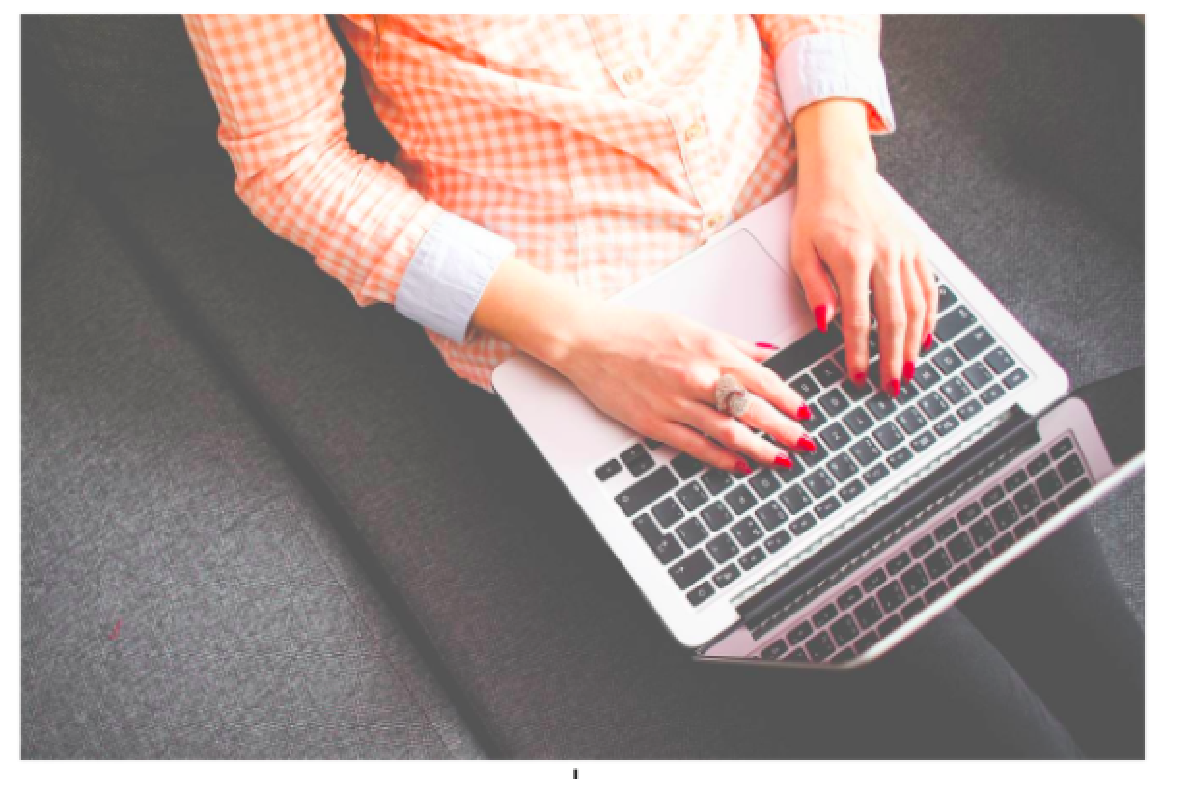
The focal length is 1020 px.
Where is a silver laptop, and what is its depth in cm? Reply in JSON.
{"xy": [859, 481], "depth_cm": 68.2}
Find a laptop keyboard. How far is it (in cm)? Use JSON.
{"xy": [823, 477], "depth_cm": 68.4}
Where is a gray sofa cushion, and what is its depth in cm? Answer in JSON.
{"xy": [178, 545], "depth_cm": 77.2}
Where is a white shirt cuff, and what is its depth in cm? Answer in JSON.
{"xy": [450, 274], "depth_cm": 71.5}
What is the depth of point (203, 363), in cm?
83.2
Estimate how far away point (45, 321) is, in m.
0.822
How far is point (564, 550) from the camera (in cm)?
79.1
